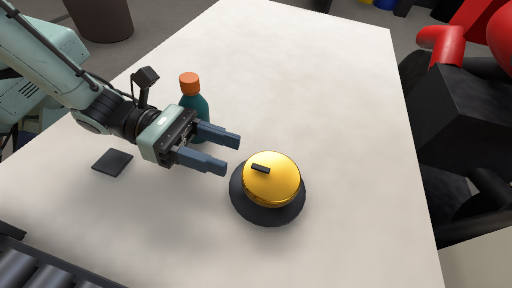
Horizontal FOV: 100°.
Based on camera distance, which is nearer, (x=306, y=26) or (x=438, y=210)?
(x=306, y=26)

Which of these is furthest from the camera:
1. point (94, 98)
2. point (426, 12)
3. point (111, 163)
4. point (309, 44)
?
point (426, 12)

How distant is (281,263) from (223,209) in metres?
0.12

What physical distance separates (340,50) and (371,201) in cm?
58.6

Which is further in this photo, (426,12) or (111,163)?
(426,12)

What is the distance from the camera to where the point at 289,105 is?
55.5 centimetres

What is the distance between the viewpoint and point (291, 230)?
35.6cm

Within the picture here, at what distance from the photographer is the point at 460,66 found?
1.10 metres

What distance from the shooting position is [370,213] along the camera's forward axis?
1.280ft

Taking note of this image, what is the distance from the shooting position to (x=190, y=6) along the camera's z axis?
9.348 ft

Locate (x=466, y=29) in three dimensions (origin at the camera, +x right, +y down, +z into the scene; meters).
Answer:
(1.076, -0.585, 1.109)

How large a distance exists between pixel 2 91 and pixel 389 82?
3.382ft

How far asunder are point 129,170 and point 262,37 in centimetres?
62.9

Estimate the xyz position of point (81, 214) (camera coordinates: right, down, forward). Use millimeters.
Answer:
(-270, 109, 336)

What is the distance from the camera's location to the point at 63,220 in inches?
12.91

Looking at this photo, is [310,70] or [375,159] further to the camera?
[310,70]

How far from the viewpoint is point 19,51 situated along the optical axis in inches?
9.91

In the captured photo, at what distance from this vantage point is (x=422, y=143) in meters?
1.02

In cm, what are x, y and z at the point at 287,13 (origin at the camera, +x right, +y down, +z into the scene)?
(13.7, -56.8, 94.5)

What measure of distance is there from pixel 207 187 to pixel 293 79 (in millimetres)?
410

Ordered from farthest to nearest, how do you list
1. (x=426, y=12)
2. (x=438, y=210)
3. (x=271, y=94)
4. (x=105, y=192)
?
(x=426, y=12), (x=438, y=210), (x=271, y=94), (x=105, y=192)

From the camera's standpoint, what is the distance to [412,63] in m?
1.39
